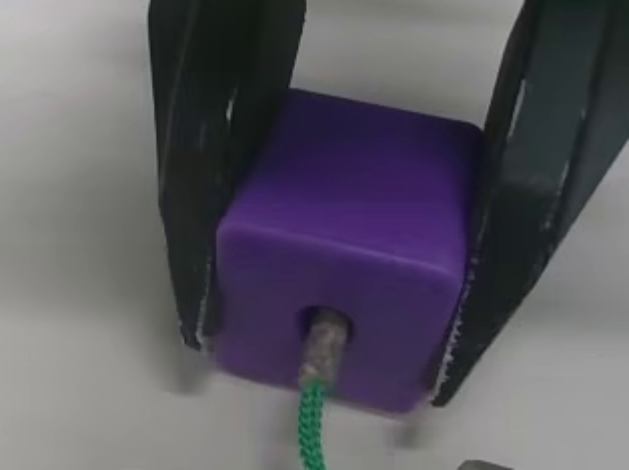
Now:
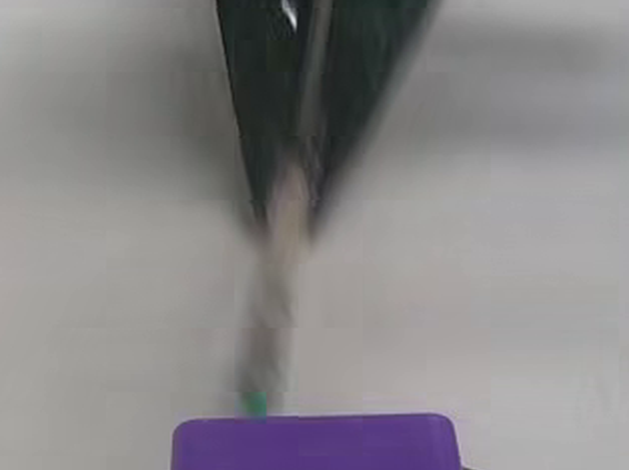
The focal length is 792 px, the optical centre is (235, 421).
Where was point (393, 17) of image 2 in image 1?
moved
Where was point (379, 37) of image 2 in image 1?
moved
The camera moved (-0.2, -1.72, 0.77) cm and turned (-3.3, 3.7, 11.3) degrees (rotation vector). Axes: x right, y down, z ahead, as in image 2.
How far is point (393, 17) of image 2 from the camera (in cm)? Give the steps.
Same point in image 1: it moved, so can't triangulate
Depth ≈ 10.8 cm
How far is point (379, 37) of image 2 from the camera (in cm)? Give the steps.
Same point in image 1: it moved, so can't triangulate
Depth ≈ 10.8 cm
